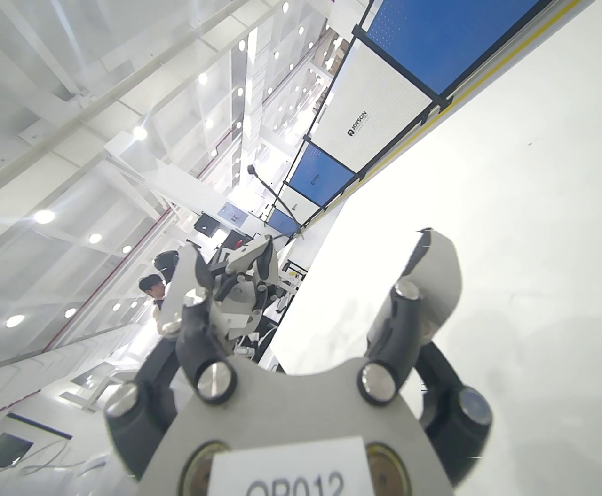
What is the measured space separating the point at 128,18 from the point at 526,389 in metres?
8.011

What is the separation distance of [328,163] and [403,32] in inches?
68.01

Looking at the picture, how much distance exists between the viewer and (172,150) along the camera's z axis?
257.15 inches

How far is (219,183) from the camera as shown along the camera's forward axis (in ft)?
25.032

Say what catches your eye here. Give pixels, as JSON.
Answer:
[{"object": "black plastic zip tie", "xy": [284, 204]}]

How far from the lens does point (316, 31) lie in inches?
304.91

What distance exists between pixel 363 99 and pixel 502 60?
1141mm

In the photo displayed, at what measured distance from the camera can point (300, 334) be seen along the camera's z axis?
469mm

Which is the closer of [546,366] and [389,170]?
[546,366]

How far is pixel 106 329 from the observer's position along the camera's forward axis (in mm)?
7000

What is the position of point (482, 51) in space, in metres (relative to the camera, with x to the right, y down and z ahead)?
(1.409, -1.467, 1.682)

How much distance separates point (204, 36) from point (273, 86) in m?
2.578

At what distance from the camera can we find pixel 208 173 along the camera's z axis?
7.492 metres

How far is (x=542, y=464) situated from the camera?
0.343ft

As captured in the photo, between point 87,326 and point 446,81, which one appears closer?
point 446,81

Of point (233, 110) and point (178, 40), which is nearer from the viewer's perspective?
point (178, 40)

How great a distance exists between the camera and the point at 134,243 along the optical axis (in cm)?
717.5

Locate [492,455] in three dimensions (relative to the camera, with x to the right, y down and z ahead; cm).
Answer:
(10.9, 12.9, 12.2)
